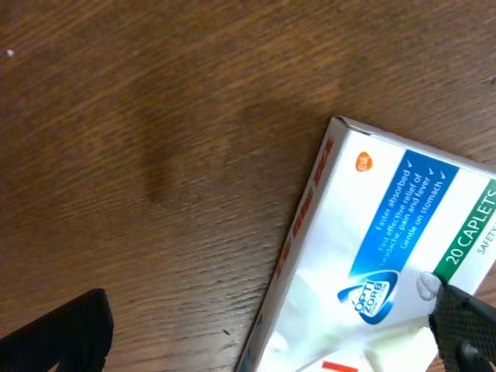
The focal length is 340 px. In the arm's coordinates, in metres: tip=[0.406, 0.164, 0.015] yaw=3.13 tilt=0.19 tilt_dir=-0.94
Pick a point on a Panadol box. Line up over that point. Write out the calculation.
Panadol box: at (409, 215)
Spot straight below the gripper: (274, 297)
Offset right in the image ≈ 0.035 m
Offset up in the image ≈ 0.028 m
Image right, in the arm's axes = (cos(yaw), sin(yaw)) = (cos(3.13), sin(3.13)) = (-1.000, 0.012)
Image up, in the arm's axes = (-sin(yaw), cos(yaw)) = (-0.012, -1.000)
Move = offset right × image right + offset up × image up = 0.035 × (-1.000, 0.012) + 0.028 × (-0.012, -1.000) = (-0.035, -0.028) m
Target = tip + move = (0.406, 0.164) + (-0.035, -0.028) = (0.371, 0.136) m
Length of the move = √((-0.035)² + (-0.028)²) = 0.045 m
Lined up already (within 0.02 m)? 0.045 ≥ 0.02, so no
